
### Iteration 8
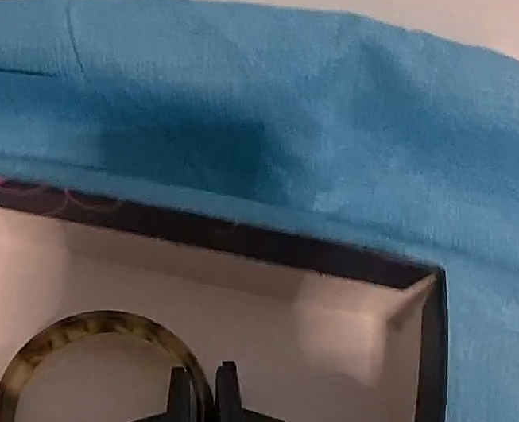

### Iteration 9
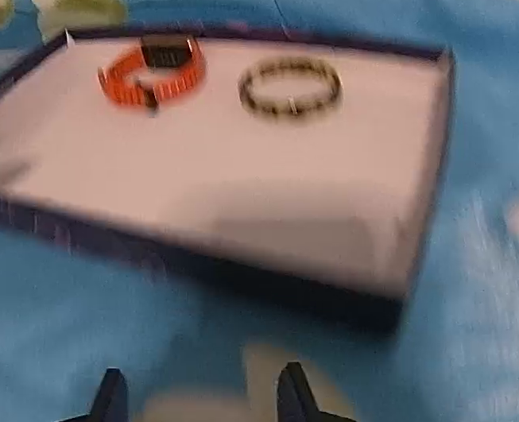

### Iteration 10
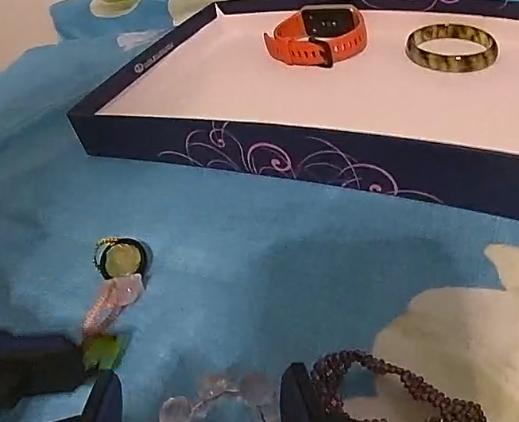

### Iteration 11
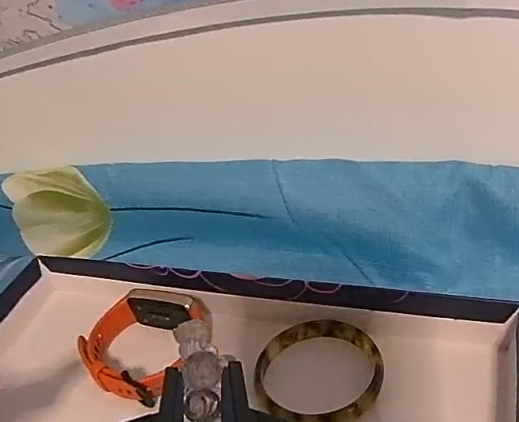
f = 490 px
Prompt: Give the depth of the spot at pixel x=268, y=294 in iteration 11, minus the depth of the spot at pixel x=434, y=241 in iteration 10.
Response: 6.7 cm

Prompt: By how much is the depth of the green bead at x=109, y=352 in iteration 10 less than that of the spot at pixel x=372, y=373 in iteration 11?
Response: 4.5 cm

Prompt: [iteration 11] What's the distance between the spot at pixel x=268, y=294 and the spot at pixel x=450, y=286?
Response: roughly 12.1 cm

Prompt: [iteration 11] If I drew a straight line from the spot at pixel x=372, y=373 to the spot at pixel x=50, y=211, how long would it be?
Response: roughly 30.4 cm

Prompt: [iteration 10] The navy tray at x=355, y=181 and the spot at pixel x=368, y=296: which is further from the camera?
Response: the navy tray at x=355, y=181

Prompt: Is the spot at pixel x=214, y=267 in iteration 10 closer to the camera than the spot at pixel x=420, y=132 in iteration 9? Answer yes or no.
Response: yes

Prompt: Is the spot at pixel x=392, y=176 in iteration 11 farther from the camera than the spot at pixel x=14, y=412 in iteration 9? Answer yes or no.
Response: yes

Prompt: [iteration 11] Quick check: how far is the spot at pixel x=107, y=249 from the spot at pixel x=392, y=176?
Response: roughly 23.6 cm

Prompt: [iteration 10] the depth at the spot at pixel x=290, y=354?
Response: roughly 15.9 cm

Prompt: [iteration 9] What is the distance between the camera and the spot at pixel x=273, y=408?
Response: roughly 15.5 cm

